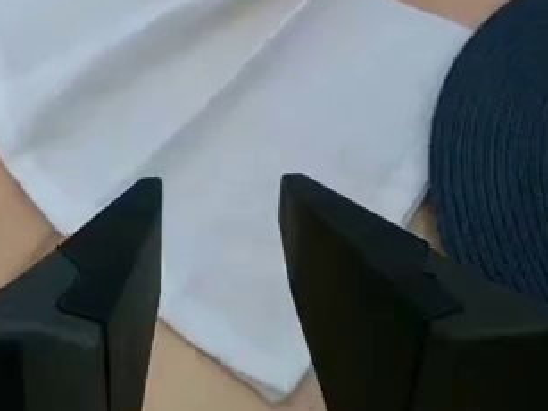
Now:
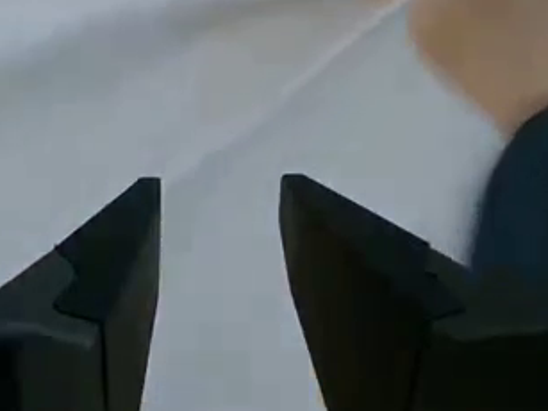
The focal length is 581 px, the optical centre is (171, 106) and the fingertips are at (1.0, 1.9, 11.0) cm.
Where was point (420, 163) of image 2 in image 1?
[386, 72]
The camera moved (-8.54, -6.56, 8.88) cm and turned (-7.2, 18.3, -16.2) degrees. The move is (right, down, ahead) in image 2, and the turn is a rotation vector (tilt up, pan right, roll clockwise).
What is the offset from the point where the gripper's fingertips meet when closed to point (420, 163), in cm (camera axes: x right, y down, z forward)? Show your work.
In image 1: (386, 72)
Lens distortion: small
Corrected for the turn = (386, 72) rotated by (7.2, -18.3, 16.2) degrees = (205, 36)
Disparity in x = 205 - 420 = -215 px
Pixels from centre = 205 - 171 = 34 px
Depth = (focal length * move right - pixels from centre * move ahead) / disparity = (581 * (-8.54) - 34 * 8.88) / (-215) = (-4961.74 - 301.92) / (-215) = -5263.66 / (-215) = 24.5 cm
Right of the camera = (x - centre x) * depth / focal length = (420 - 171) * 24.5 / 581 = 10.5 cm
Down from the camera = (y - centre y) * depth / focal length = (163 - 106) * 24.5 / 581 = 2.4 cm
Offset = (right, down, depth) - fingertips = (10.5, 2.4, 24.5) - (1.0, 1.9, 11.0) = (9.5, 0.5, 13.5) cm
Is that point where the fingertips would close? no
